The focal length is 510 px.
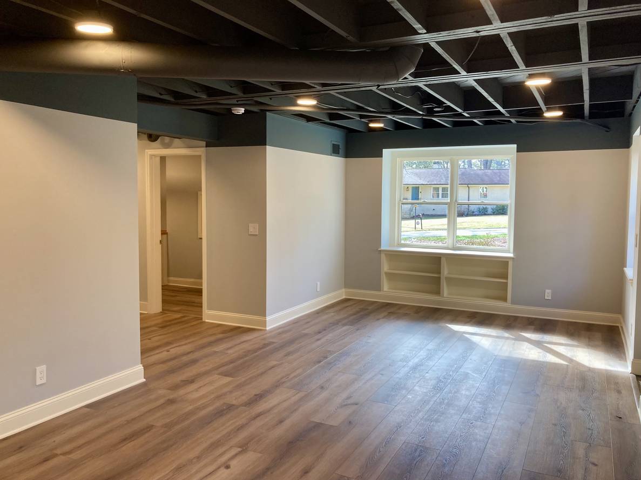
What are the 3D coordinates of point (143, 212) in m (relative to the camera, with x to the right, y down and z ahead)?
(-2.30, -0.35, 6.63)

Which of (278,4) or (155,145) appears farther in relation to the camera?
(155,145)

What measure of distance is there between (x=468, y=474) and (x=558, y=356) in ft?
8.86

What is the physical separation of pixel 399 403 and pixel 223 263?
3049 millimetres

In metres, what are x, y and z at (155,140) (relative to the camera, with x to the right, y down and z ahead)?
(-2.08, -1.26, 6.43)

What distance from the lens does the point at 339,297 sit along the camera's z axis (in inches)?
305

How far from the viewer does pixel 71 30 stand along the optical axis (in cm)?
316

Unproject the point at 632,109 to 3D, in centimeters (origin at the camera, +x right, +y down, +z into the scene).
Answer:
(341, -143, 556)

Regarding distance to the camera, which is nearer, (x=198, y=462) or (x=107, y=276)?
(x=198, y=462)

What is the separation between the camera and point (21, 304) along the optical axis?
330 cm

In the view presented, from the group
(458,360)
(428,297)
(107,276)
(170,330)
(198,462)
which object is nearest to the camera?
(198,462)

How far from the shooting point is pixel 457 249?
7.50 m

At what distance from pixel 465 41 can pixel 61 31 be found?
276cm

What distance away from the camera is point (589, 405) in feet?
12.7

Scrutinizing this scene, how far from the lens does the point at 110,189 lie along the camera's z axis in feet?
12.7

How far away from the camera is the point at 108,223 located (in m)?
3.87

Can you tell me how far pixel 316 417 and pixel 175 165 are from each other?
6.51 metres

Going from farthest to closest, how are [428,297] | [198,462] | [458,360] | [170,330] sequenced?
1. [428,297]
2. [170,330]
3. [458,360]
4. [198,462]

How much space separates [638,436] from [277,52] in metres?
3.42

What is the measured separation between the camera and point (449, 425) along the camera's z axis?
352 cm

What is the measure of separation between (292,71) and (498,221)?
197 inches

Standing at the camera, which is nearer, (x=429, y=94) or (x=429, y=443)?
(x=429, y=443)

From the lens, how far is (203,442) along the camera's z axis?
3250 millimetres
